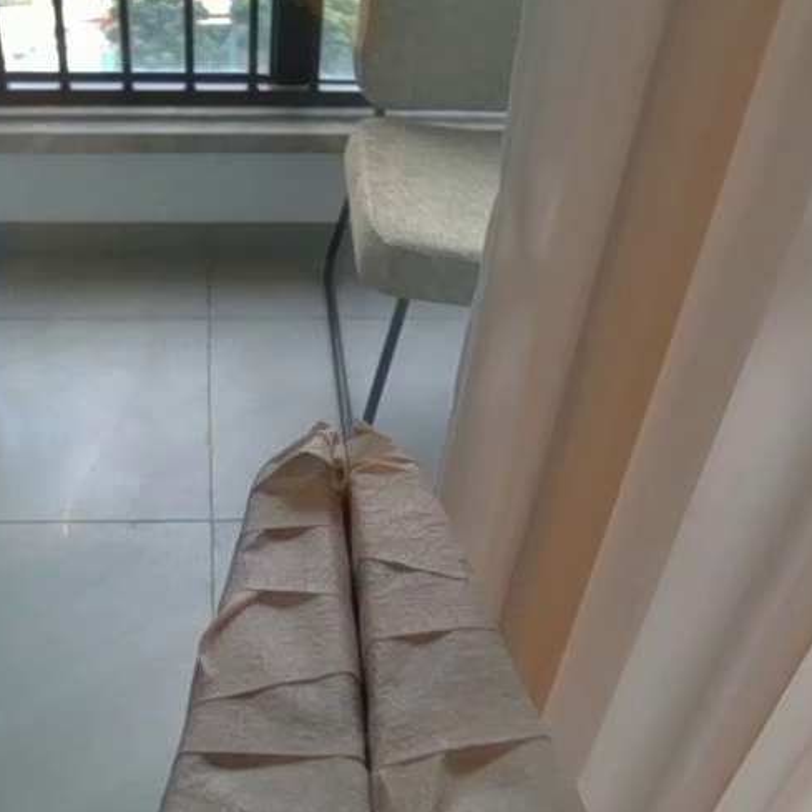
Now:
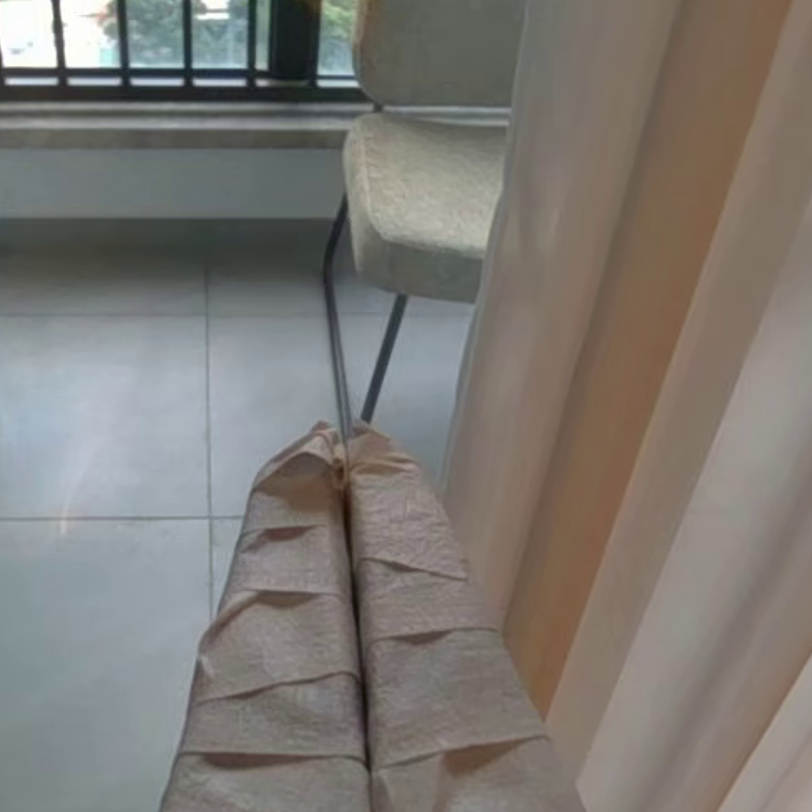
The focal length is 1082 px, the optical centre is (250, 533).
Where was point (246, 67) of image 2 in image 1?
[248, 71]
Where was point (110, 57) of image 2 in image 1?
[112, 62]
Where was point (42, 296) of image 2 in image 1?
[44, 300]
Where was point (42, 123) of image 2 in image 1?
[44, 128]
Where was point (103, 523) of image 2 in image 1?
[105, 526]
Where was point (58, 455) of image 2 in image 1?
[60, 459]
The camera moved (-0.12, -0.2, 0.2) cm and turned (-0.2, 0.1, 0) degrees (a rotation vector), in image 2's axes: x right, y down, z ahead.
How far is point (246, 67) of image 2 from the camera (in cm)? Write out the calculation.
In image 1: (248, 71)
Lens distortion: small
Corrected for the turn = (248, 71) rotated by (0.2, -0.1, 0) degrees = (246, 67)
Disparity in x = 246 - 246 = 0 px, too small to triangulate
Estimated depth ≈ 192.2 cm
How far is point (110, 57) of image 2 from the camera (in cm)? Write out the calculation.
In image 1: (112, 62)
Lens distortion: small
Corrected for the turn = (112, 62) rotated by (0.2, -0.1, 0) degrees = (110, 57)
Disparity in x = 110 - 110 = 0 px, too small to triangulate
Estimated depth ≈ 189.6 cm
